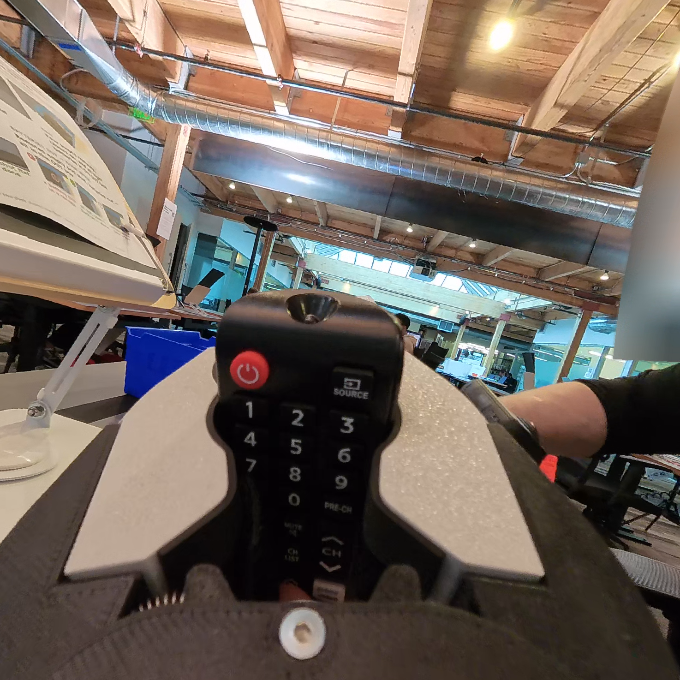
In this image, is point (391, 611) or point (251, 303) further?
point (251, 303)

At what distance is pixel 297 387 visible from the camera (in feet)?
0.274

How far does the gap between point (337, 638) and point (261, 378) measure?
52mm

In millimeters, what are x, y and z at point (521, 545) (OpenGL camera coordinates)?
(31, -36, -64)

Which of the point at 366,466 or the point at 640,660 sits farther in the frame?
the point at 366,466

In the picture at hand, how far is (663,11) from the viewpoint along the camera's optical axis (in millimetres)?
2767

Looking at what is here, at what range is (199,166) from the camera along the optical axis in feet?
15.315

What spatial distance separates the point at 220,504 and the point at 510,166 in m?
4.864

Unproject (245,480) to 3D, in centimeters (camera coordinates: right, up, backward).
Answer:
(-2.5, -3.7, -9.0)

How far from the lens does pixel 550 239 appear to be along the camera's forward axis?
4.529 m

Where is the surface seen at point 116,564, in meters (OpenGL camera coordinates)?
(-0.037, -0.037, -0.054)

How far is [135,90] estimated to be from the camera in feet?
12.604

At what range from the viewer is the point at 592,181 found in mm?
4222

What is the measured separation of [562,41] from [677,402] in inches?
147.51

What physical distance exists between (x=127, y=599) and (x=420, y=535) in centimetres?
4.9

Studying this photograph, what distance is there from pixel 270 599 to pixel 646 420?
1.749 ft

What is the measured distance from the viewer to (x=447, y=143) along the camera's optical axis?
4281mm

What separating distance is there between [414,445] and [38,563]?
0.074 metres

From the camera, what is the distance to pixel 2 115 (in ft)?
0.898

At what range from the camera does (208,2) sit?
356.1 cm
